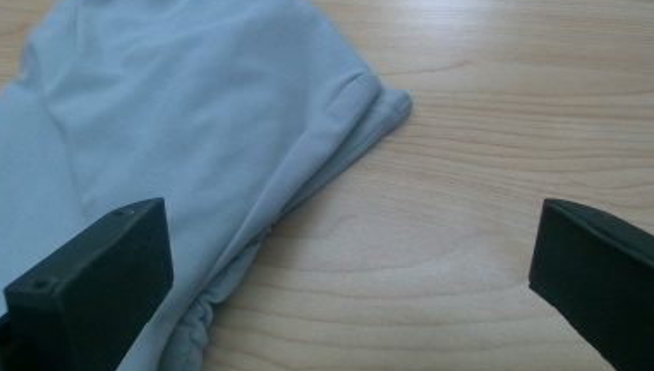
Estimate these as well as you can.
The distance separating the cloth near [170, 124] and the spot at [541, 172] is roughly 6.5 inches.
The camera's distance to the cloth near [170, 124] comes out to 5.9 inches.
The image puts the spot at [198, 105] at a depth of 6.0 inches.
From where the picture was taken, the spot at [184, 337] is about 5.0 inches away.
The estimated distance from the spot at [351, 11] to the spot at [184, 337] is 7.6 inches.
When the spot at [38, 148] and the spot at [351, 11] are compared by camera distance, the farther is the spot at [351, 11].
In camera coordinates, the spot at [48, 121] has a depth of 7.6 inches.
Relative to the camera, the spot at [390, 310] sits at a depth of 6.0 inches.
